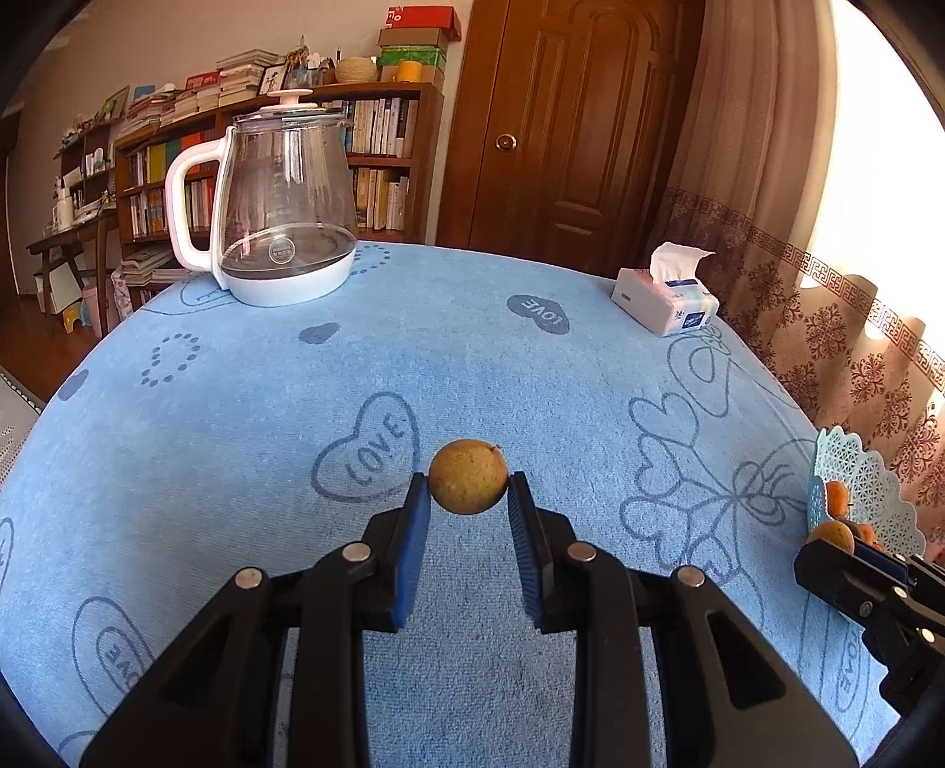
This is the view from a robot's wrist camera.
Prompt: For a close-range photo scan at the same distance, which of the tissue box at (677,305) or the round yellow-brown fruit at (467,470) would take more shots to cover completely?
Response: The tissue box

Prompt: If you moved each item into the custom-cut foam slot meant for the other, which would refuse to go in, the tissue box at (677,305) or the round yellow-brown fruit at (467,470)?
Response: The tissue box

